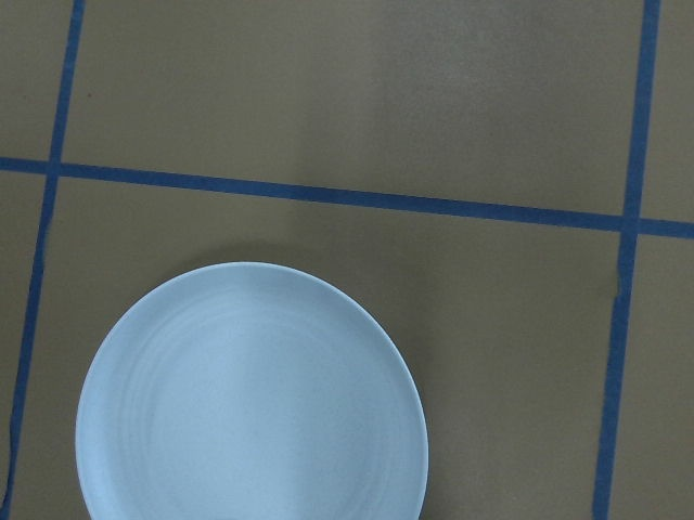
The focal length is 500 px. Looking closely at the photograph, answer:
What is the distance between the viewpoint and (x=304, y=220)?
0.344 m

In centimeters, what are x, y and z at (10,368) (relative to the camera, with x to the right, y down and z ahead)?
(-25.0, 8.2, 36.9)

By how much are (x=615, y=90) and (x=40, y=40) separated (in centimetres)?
41.0

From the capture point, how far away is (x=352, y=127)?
0.341 meters

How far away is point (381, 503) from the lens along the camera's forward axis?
0.319 m

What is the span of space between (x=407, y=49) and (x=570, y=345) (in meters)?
0.222

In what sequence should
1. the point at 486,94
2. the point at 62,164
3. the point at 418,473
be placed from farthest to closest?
the point at 62,164 > the point at 486,94 > the point at 418,473

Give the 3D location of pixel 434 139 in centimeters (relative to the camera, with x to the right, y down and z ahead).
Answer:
(5.7, -7.9, 33.4)

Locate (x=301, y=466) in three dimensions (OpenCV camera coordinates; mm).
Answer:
(-31, 139, 334)

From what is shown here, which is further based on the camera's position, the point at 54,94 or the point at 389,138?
the point at 54,94

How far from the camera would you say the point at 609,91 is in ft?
1.051

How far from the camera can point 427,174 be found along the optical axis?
1.095 feet

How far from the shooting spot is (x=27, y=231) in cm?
37.1

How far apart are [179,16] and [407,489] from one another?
1.175ft

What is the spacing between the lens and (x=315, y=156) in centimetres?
34.4

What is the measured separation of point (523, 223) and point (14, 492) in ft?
1.342

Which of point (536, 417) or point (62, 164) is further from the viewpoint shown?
point (62, 164)

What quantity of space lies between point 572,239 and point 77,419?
0.349 meters

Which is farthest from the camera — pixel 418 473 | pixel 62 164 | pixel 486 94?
pixel 62 164

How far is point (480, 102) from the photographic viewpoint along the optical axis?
331 millimetres

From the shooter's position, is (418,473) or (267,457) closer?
(418,473)

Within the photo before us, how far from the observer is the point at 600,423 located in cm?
31.4

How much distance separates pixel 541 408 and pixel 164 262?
0.895 ft
